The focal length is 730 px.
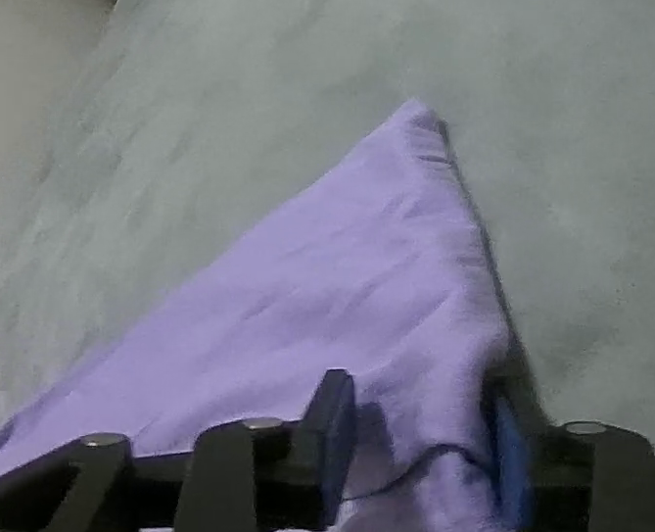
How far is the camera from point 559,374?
14.7cm

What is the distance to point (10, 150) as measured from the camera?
1648 millimetres

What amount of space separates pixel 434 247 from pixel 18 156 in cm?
170.4

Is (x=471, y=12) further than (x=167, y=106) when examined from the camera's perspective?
No

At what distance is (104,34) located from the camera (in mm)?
1113

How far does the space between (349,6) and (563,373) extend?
276mm

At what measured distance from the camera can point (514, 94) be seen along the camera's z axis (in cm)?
21.6

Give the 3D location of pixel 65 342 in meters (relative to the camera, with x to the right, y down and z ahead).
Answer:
(-0.150, 0.044, 0.396)

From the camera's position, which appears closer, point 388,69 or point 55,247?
point 388,69

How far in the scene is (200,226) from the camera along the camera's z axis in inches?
13.40

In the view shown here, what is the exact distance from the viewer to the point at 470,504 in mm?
126

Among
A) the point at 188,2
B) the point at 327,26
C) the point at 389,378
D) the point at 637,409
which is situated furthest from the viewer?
the point at 188,2

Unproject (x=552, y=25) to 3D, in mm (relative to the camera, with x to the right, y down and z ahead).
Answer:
(73, -78, 221)

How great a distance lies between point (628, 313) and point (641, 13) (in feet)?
0.33

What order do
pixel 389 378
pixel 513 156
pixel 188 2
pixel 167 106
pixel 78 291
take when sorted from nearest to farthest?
pixel 389 378
pixel 513 156
pixel 78 291
pixel 167 106
pixel 188 2

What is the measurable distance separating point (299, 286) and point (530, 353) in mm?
69

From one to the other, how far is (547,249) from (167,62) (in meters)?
0.52

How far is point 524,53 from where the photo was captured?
225 mm

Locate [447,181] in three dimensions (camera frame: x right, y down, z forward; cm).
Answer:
(3.3, -2.3, 19.8)

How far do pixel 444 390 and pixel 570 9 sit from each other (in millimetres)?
144

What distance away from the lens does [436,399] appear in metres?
0.14

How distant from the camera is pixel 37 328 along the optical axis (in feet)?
1.46
